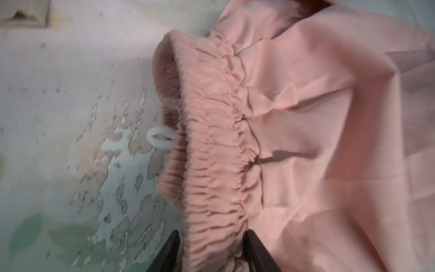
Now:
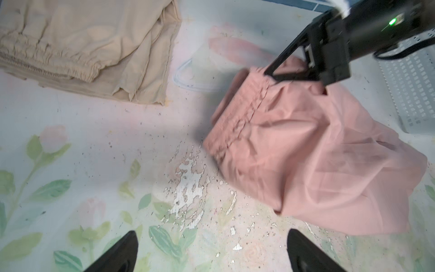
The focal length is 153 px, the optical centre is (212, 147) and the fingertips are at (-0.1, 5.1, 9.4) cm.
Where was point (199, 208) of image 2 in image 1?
[155, 218]
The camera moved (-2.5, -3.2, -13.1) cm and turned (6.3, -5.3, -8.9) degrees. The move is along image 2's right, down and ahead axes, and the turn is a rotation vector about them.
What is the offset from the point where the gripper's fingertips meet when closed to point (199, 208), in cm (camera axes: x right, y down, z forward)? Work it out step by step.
Match in image 1: (155, 218)
Lens distortion: small
Corrected for the turn = (155, 218) rotated by (-6.3, 5.3, 8.9) degrees = (156, 228)
Parallax in x = 156 − 199 = -43 px
Pixels from centre = 156 − 212 = -56 px
Depth = (focal length × move right − pixels from centre × move ahead) ÷ parallax = (153 × (-2.5) − (-56) × (-13.1)) ÷ (-43) = (-382.5 − 733.6) ÷ (-43) = -1116.1 ÷ (-43) = 26.0 cm
Right of the camera ≈ -2.1 cm
Down from the camera ≈ 9.6 cm
From the fingertips = (right, down, depth) − fingertips = (-2.1, 9.6, 26.0) − (-0.1, 5.1, 9.4) = (-2.0, 4.5, 16.6) cm
Would closing now pinch that exact spot? no
